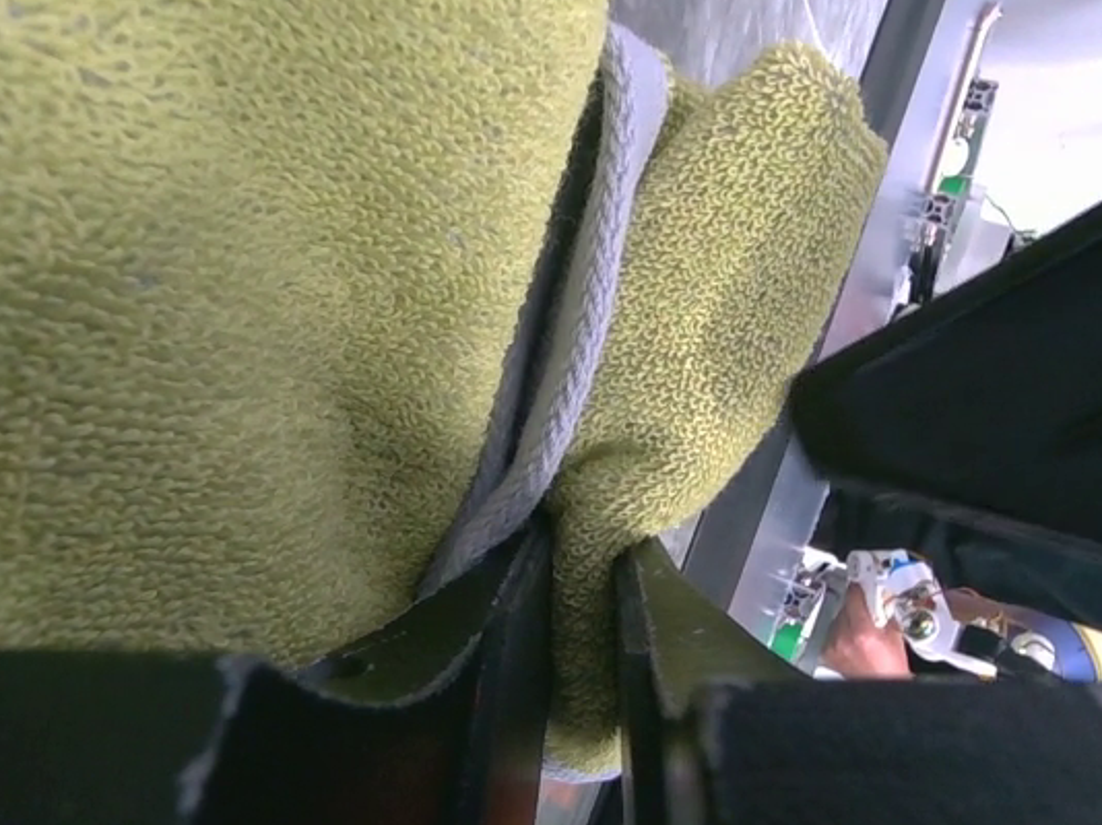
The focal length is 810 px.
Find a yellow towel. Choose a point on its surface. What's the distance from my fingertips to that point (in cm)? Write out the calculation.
Where the fingertips would meet: pixel (584, 524), depth ~ 14.9 cm
Yellow towel: pixel (764, 174), depth ~ 11.9 cm
Forward = object depth - fingertip depth = 11.9 - 14.9 = -3.0 cm
Right of the fingertips ~ 2.8 cm
Down from the fingertips ~ -5.5 cm
Total distance = sqrt(forward**2 + right**2 + down**2) = sqrt((-3.0)**2 + 2.8**2 + (-5.5)**2) = 6.9 cm
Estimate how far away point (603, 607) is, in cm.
12.2
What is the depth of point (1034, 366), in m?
0.103
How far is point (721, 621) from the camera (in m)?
0.092
